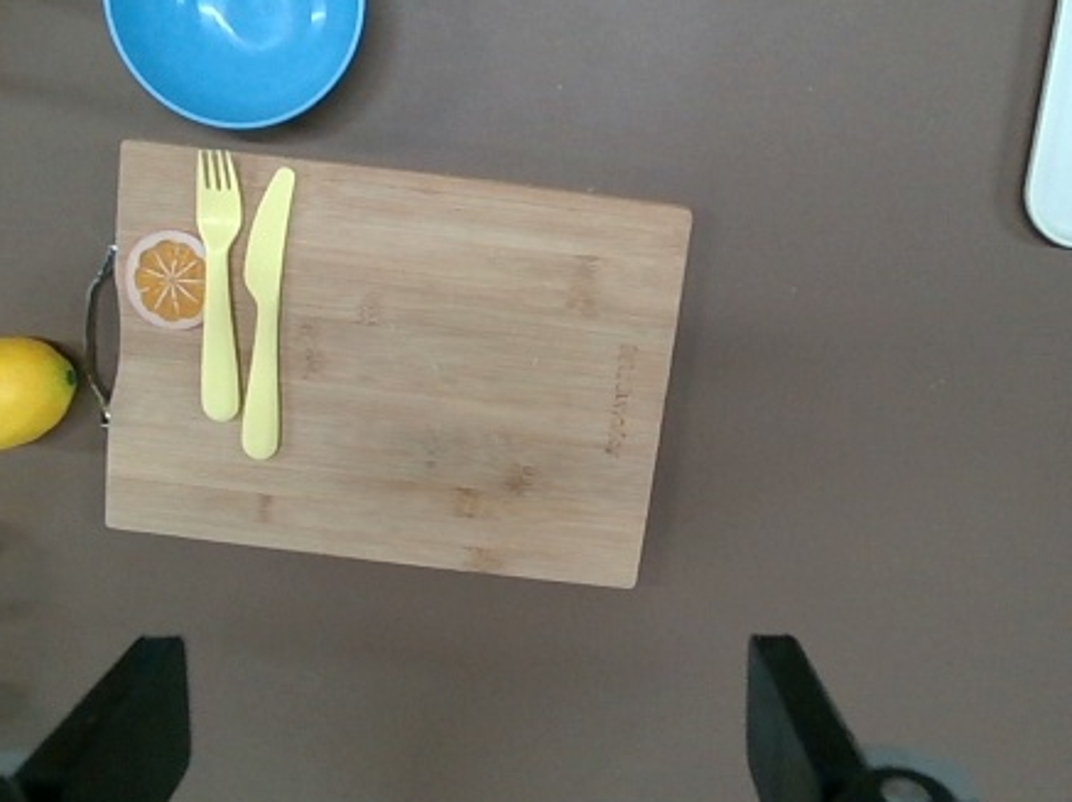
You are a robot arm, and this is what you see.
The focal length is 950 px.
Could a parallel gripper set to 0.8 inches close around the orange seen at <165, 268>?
no
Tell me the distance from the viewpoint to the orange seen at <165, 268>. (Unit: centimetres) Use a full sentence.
Measured from the camera, the orange seen at <165, 268> is 55.2 centimetres away.
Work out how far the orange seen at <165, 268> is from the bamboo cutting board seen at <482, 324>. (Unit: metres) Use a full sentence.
The direct distance between the orange seen at <165, 268> and the bamboo cutting board seen at <482, 324> works out to 0.187 metres.
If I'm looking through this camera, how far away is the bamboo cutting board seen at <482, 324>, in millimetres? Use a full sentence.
The range from the camera to the bamboo cutting board seen at <482, 324> is 563 millimetres.
